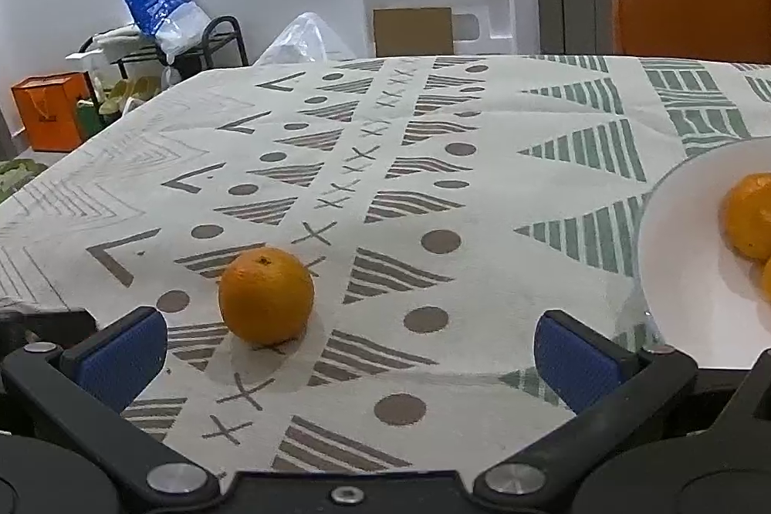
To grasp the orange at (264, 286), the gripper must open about 4.0 cm.
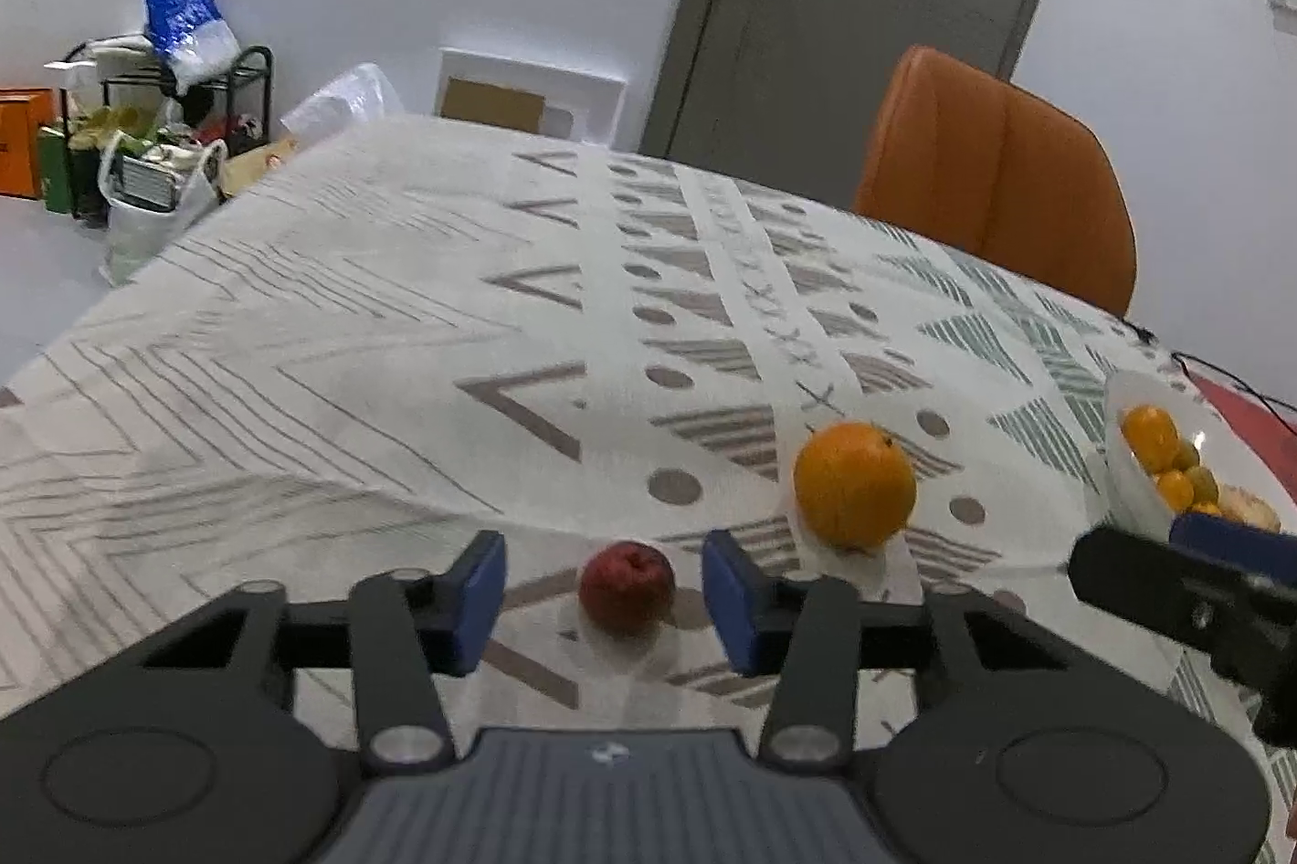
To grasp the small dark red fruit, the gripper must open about 2.5 cm.
